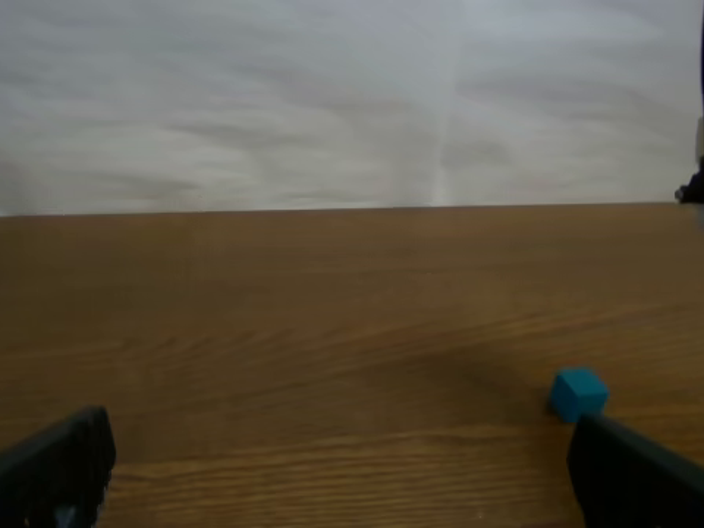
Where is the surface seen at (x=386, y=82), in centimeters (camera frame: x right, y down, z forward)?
(4.2, -22.2, 58.5)

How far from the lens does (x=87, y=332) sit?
39.4 centimetres

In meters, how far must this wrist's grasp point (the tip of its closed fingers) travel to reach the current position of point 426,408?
0.265

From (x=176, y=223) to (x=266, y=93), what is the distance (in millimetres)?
195

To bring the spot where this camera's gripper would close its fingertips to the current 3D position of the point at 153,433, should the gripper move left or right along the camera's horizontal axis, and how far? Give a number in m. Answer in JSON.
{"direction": "left", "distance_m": 0.128}

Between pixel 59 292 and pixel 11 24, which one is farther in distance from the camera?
pixel 11 24

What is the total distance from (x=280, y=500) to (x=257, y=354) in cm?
13.4

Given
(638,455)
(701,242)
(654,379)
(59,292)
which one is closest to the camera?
(638,455)

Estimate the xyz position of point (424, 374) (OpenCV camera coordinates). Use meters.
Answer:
(0.057, 0.088, 0.378)

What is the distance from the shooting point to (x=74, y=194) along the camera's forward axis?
57.7 centimetres

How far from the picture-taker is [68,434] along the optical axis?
8.2 centimetres

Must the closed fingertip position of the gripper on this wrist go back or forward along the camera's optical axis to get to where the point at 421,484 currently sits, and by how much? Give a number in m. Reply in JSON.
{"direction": "forward", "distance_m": 0.195}

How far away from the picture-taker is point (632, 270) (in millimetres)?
554

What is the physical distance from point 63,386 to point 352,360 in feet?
0.715

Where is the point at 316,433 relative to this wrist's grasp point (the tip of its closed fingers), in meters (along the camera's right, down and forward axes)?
(-0.021, 0.078, 0.223)

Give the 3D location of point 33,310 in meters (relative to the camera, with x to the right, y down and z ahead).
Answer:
(-0.288, 0.042, 0.415)

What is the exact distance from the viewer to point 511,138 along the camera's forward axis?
65.5 cm

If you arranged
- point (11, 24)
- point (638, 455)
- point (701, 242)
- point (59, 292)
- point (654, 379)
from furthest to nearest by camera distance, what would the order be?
1. point (701, 242)
2. point (11, 24)
3. point (59, 292)
4. point (654, 379)
5. point (638, 455)

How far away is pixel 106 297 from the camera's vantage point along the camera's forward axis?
17.39 inches

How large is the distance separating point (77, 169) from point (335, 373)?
42.4 cm

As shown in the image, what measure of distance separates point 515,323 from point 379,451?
20.4 centimetres

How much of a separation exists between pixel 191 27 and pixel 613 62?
0.528 metres

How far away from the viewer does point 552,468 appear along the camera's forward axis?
30.9cm

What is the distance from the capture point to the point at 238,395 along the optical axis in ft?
1.132

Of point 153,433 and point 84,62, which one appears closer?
point 153,433

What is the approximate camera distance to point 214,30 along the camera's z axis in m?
0.517

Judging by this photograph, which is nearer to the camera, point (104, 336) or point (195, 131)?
point (104, 336)
